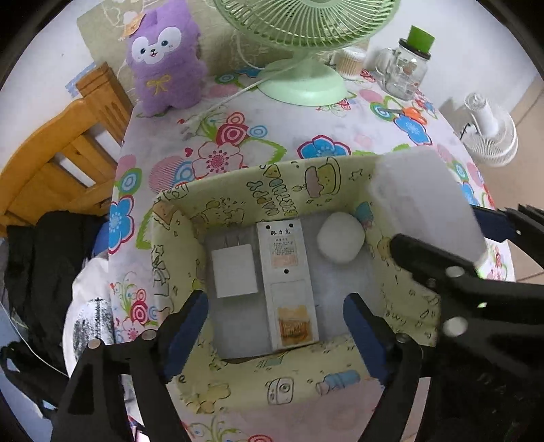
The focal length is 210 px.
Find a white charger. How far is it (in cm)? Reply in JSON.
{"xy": [234, 270], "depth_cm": 18.6}
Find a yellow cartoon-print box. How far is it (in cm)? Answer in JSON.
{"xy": [279, 201], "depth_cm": 17.8}
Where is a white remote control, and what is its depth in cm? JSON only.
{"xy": [287, 282], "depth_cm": 18.6}
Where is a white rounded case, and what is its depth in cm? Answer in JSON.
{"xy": [340, 242], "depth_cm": 19.9}
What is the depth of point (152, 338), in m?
0.07
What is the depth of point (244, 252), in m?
0.19
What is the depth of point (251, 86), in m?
0.30
